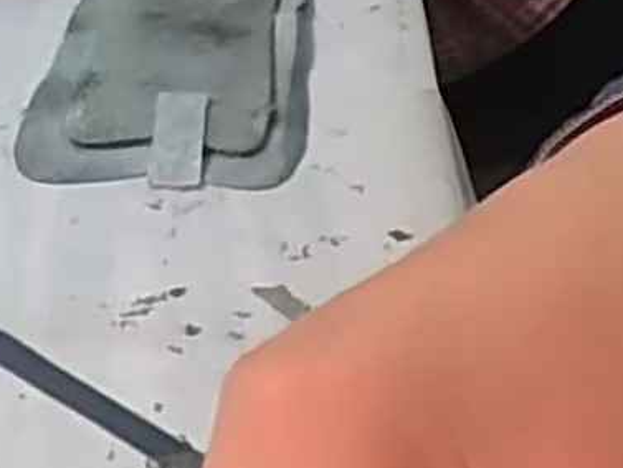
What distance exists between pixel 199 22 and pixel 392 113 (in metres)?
0.096

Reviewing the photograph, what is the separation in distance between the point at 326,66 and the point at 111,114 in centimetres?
9.2

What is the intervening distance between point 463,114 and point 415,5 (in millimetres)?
561

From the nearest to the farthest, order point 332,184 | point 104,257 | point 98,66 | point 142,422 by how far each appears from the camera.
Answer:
point 142,422 → point 104,257 → point 332,184 → point 98,66

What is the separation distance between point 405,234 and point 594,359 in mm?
179

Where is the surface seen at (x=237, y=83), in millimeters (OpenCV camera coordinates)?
(-28, -56, 403)

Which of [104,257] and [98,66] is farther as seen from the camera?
[98,66]

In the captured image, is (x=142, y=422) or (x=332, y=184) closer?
(x=142, y=422)

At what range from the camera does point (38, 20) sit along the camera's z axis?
1.478 feet

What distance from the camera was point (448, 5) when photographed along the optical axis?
0.956 meters

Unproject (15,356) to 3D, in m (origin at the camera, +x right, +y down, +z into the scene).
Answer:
(-0.081, 0.034, 0.295)

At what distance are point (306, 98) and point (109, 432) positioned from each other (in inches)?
6.65

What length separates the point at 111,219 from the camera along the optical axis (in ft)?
1.136

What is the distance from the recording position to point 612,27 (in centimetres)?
102.0

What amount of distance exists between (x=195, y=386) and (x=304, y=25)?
0.205m

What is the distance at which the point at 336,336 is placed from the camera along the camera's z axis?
16.7 cm

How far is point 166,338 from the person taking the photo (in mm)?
305

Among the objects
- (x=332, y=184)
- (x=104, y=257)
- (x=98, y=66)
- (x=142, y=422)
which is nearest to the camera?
(x=142, y=422)

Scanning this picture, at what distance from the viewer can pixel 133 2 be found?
0.459 metres

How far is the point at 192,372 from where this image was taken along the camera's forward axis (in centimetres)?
29.5

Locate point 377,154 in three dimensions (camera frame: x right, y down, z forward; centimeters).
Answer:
(2.3, -2.8, 38.0)

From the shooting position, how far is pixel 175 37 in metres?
0.431

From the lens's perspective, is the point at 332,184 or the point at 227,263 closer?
the point at 227,263
